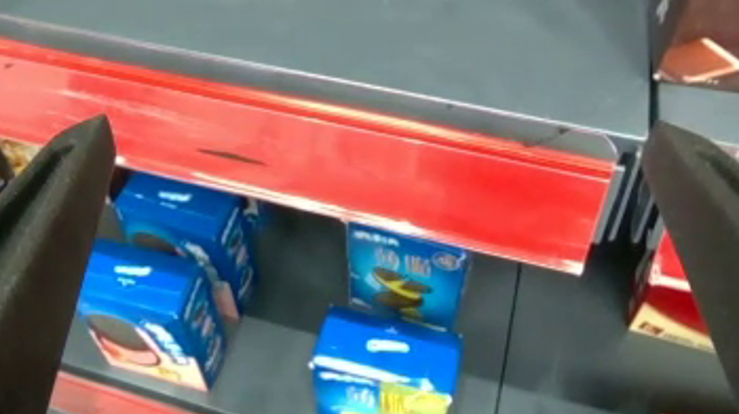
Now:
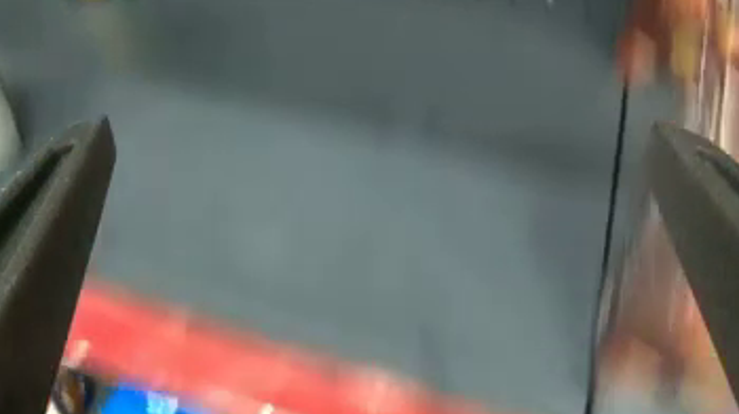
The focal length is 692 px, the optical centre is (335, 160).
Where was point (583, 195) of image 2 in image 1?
out of view
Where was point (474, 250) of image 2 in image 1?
out of view
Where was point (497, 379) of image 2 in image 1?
[533, 85]
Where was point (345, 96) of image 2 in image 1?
out of view
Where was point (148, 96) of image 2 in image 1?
out of view
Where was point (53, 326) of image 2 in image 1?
on the gripper
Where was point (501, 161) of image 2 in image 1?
out of view
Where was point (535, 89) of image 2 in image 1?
out of view
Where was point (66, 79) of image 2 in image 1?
out of view
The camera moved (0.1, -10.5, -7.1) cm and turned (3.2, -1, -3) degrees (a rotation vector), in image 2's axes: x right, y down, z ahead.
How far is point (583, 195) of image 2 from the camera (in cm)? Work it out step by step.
Match in image 1: out of view, so can't triangulate
Depth by eye ≈ 37.0 cm
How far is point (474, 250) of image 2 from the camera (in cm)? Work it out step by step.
Match in image 1: out of view, so can't triangulate
Depth by eye ≈ 34.9 cm
